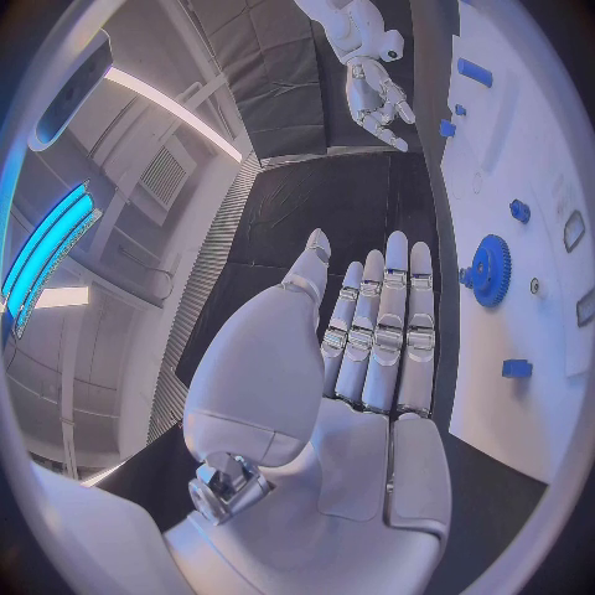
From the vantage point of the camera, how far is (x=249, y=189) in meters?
1.40

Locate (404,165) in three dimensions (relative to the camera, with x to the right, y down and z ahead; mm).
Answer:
(644, -665, 804)

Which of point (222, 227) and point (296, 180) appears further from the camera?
point (222, 227)

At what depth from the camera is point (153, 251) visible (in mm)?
1599

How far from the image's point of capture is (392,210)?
0.75 m

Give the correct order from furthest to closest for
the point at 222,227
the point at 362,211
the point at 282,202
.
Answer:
the point at 222,227 > the point at 282,202 > the point at 362,211

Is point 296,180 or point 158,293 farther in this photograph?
point 158,293

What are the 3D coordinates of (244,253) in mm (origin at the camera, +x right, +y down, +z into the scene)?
(-378, -249, 1085)

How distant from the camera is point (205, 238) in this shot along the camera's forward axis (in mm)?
1497

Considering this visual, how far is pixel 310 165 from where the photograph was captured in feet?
3.57

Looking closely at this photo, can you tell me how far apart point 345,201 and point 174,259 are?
6.169ft

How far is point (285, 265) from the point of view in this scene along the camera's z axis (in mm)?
916

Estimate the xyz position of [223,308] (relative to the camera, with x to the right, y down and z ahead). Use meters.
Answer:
(-0.497, 0.044, 1.020)

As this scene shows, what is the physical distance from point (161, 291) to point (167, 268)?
9.23 inches

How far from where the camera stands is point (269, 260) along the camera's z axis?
977 millimetres

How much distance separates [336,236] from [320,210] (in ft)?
0.63

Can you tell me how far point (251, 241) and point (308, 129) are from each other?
0.78 meters

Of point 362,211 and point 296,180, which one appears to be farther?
point 296,180

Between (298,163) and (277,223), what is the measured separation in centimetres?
49.2

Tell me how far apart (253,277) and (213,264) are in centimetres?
55.1

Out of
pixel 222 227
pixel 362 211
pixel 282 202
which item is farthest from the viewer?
pixel 222 227

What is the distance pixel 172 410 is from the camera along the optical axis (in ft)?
3.40

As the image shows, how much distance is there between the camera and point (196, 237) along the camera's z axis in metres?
1.60
